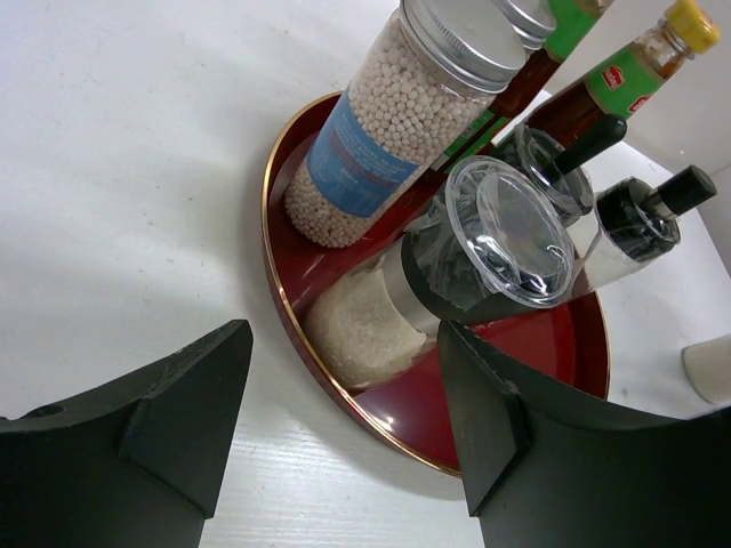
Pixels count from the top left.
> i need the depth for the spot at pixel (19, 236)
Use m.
0.201 m.
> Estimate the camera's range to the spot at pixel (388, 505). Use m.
0.234 m.
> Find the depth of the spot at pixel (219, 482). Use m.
0.120 m.
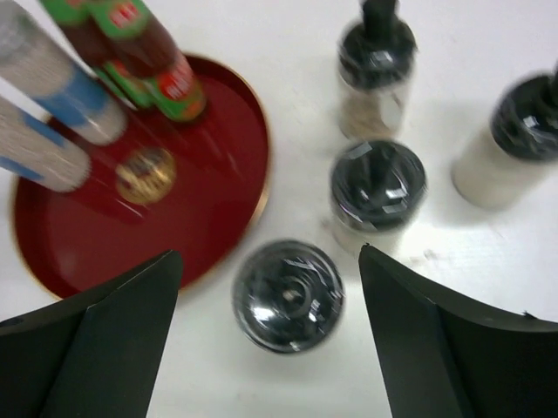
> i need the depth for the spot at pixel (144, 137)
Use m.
0.402 m.
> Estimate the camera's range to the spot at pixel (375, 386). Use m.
0.284 m.
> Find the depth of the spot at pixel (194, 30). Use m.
0.447 m.
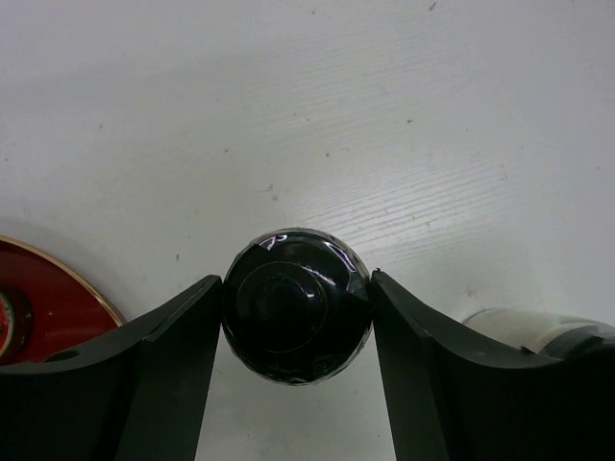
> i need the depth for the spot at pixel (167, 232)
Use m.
0.254 m.
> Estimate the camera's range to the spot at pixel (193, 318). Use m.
0.112 m.
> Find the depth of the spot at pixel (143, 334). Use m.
0.088 m.
